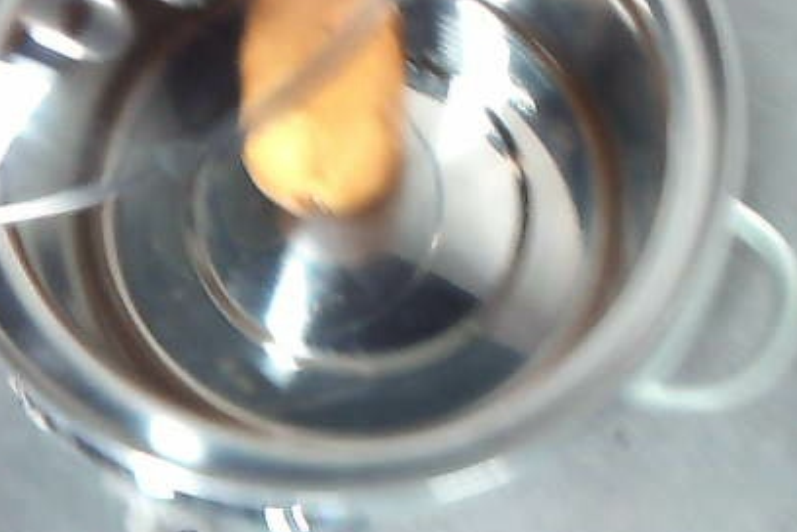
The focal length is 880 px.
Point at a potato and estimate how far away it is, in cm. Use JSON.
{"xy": [325, 87], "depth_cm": 27.5}
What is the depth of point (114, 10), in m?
0.296
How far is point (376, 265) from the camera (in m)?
0.360
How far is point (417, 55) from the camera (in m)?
0.361
